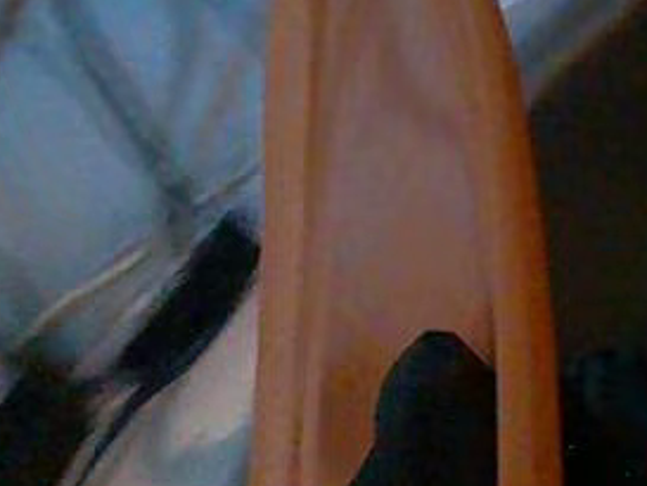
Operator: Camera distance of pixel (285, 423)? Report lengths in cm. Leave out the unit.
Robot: 18
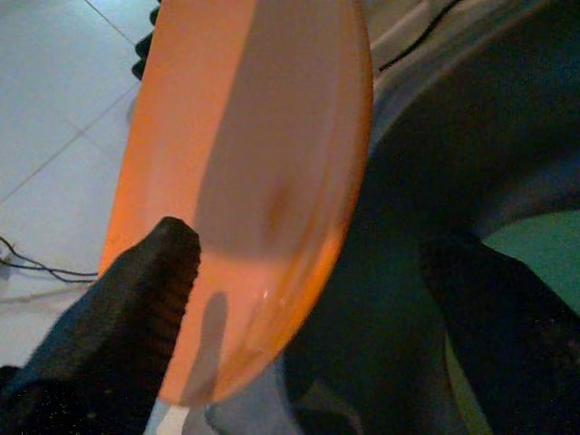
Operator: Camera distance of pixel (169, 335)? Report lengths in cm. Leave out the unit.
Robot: 8
